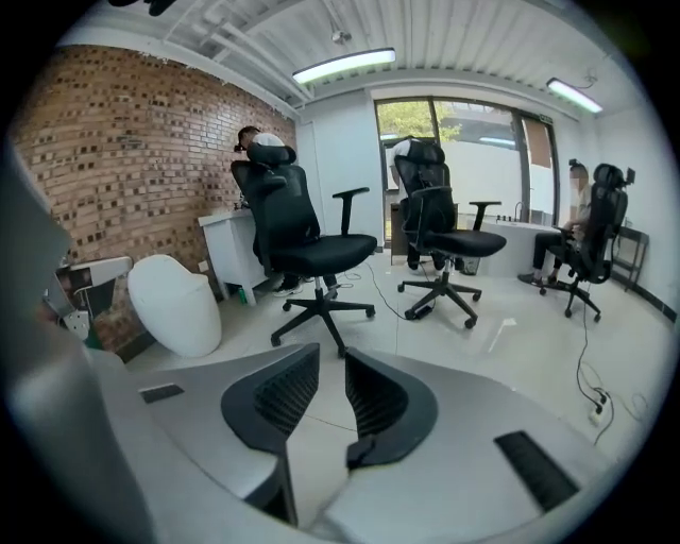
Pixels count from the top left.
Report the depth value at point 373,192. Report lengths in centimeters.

235.7 cm

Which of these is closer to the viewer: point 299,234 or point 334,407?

point 334,407

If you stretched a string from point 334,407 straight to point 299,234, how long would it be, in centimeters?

89.3 cm

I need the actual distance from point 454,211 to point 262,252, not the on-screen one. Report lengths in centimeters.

133.9 cm

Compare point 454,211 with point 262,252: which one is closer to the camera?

point 262,252

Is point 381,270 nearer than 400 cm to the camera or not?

yes

